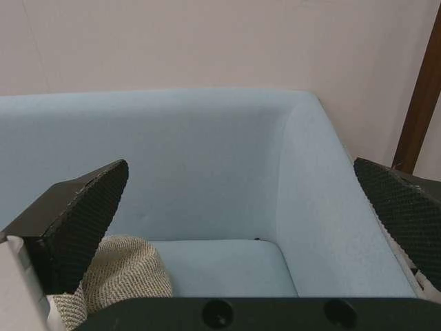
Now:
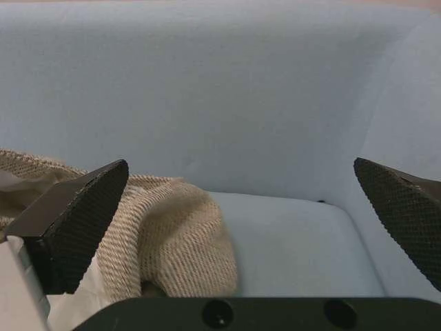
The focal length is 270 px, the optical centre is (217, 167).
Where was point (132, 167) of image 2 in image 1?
hidden
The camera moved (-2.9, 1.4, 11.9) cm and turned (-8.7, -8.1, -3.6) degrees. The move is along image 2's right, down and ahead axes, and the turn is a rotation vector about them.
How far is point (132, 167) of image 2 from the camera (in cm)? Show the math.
Match in image 1: hidden, so can't triangulate
Depth ≈ 53.5 cm
